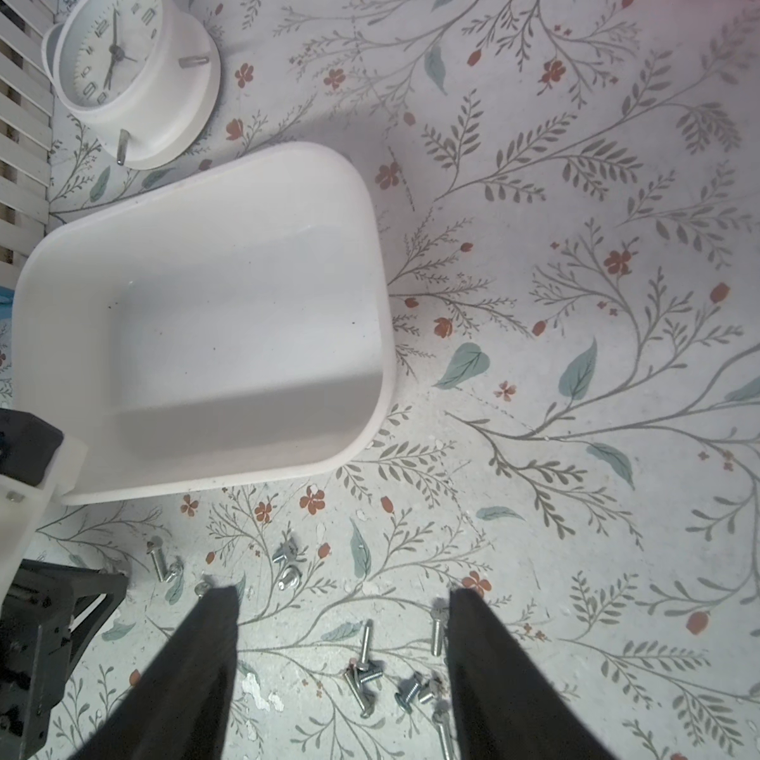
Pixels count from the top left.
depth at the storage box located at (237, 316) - 300 mm.
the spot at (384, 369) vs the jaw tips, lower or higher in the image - Higher.
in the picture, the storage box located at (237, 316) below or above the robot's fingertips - Above.
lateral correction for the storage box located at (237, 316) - Left 74 mm.
